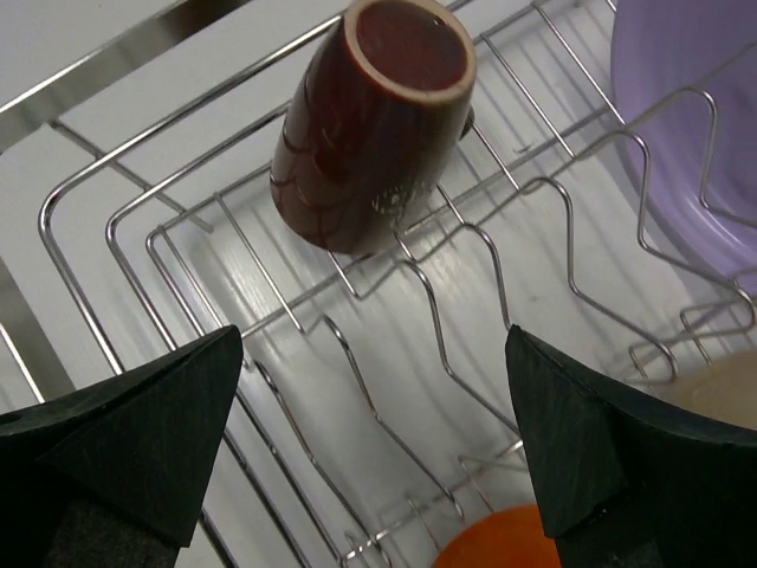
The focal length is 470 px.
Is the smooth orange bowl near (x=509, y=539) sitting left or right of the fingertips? right
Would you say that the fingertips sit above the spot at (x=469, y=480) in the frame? yes
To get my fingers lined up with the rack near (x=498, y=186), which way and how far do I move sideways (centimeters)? 6.3 to the right
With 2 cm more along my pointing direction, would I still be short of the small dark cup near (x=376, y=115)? yes
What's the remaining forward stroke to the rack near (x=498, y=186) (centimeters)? 11.4
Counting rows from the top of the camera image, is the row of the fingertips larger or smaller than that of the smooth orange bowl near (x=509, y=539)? smaller
